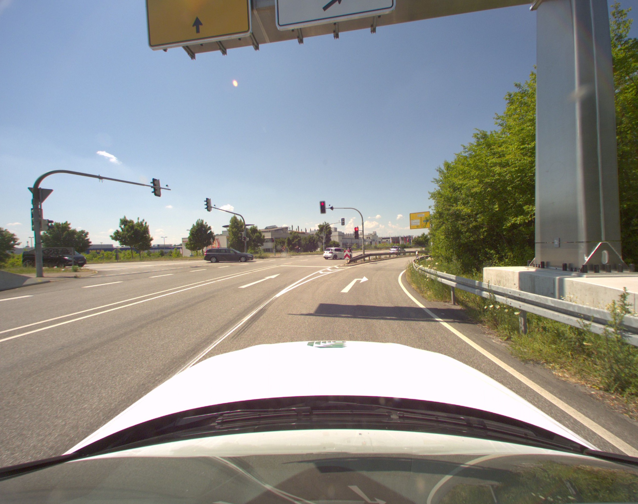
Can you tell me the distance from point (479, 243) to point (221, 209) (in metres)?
24.7

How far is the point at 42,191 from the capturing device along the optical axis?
12.1 meters

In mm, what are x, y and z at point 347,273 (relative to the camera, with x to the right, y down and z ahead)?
(1461, 1348, 14291)

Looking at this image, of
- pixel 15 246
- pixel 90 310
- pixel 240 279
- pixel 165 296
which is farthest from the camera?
pixel 15 246

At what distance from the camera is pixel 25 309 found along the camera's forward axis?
5757 millimetres

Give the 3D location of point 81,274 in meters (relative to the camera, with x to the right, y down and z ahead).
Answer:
(-13.96, 1.34, 13.75)

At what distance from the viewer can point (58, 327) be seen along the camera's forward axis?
4463mm

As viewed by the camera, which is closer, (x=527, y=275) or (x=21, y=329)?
(x=21, y=329)

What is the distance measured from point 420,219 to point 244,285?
49.0m

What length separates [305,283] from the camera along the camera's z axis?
10.3 meters

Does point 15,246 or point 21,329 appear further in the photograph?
point 15,246

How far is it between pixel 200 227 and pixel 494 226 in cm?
5227

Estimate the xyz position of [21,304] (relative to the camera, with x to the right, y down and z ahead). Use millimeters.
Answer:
(-8031, 1408, 6352)

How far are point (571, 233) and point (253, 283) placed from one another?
9.86 meters

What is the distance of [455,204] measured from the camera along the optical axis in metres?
10.9

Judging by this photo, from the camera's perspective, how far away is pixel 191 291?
7.93 metres

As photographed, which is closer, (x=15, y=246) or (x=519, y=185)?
(x=519, y=185)

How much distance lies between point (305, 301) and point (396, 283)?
5192 mm

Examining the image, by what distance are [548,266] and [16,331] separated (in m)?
11.0

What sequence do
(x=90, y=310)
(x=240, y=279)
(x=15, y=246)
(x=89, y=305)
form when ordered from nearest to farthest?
(x=90, y=310), (x=89, y=305), (x=240, y=279), (x=15, y=246)

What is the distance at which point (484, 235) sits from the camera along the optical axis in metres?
10.6

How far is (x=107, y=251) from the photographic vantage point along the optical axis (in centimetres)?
6419

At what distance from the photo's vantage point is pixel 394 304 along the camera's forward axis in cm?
658
